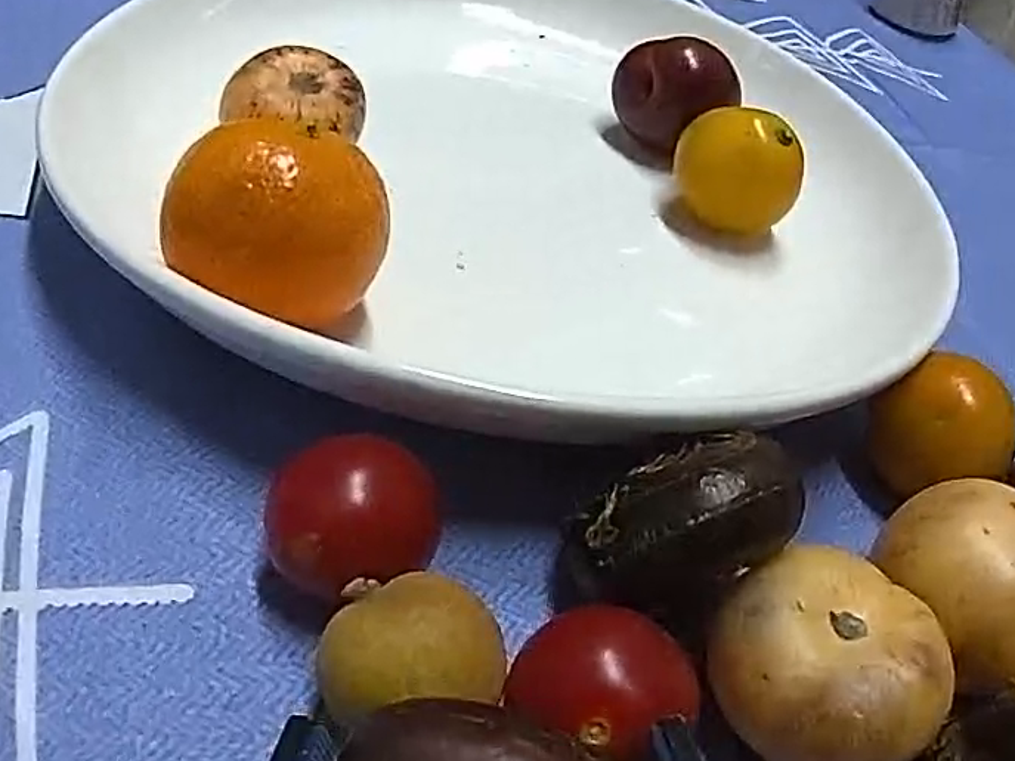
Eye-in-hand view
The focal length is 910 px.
Q: which is tinier in reality, the tan round fruit at (825, 662) or the tomato at (349, 509)?
A: tomato
Q: Is the tan round fruit at (825, 662) to the right of the white plate at (538, 302) or to the left of it, in the image?
A: right
Q: If someone slid the tomato at (349, 509) over to the tan round fruit at (825, 662), would it travel up or down in the frame?
A: down
Q: The tomato at (349, 509) doesn't move. Which way, right or left, does the tan round fruit at (825, 662) need to travel in the image to reach it?
A: left
Q: would the tomato at (349, 509) travel farther from the camera or closer to it on its way to the white plate at (538, 302)?
A: farther
